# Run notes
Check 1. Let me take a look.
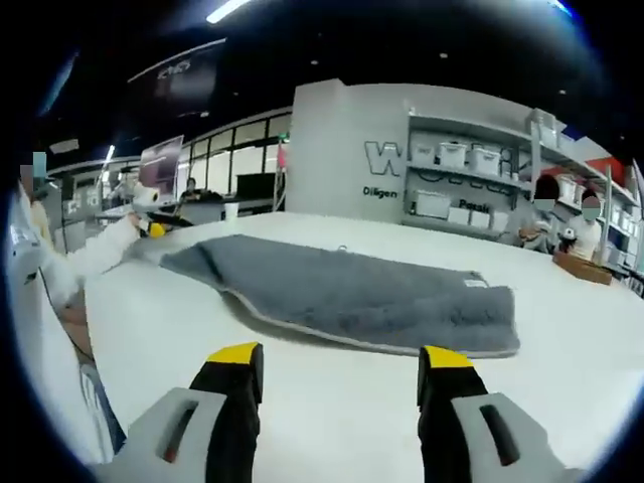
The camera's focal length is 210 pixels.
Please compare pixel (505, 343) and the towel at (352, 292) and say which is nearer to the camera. pixel (505, 343)
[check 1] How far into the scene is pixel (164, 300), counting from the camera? 24.5 cm
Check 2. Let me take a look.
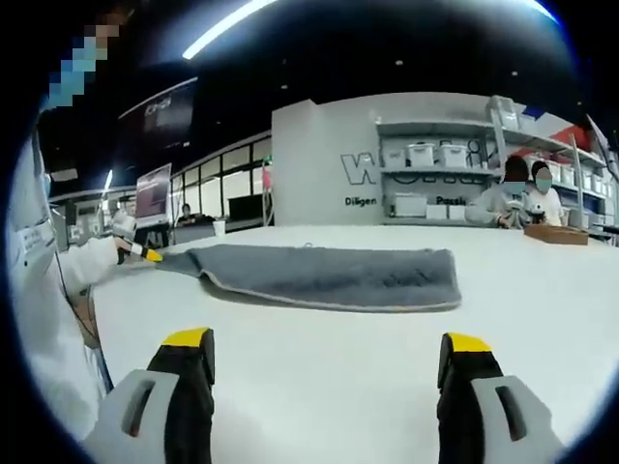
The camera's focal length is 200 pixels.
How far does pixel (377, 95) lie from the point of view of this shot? 241.2 cm
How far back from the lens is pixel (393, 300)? 23.1 cm
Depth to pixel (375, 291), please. 26.0 cm
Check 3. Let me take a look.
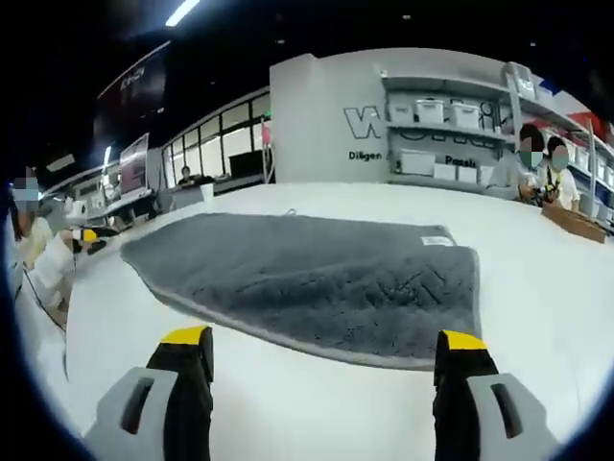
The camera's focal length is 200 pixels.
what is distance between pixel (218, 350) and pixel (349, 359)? 10.5 cm
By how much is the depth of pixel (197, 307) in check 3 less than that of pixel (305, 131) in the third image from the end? 259.6 cm
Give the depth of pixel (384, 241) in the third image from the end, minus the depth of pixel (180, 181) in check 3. -240.1 cm
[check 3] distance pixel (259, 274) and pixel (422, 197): 64.7 cm
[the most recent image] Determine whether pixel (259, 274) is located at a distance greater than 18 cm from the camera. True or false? true
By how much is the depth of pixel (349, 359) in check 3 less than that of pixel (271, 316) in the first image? 10.8 cm
